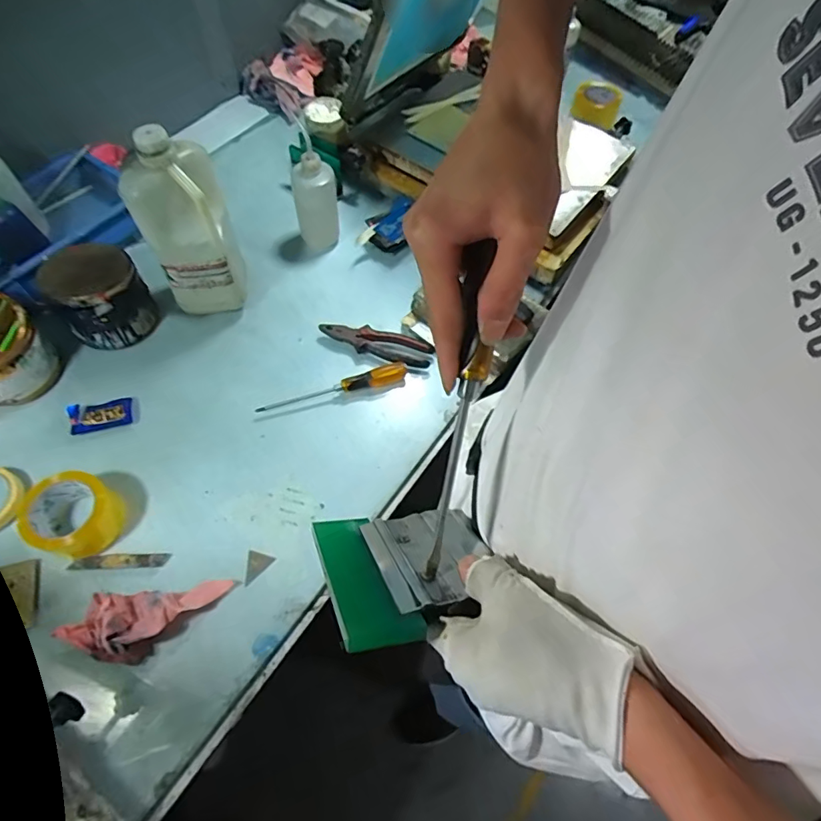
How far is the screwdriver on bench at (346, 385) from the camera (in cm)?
79.1
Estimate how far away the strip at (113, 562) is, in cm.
66.1
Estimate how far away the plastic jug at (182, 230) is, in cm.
75.7
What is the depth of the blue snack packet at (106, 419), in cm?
76.1
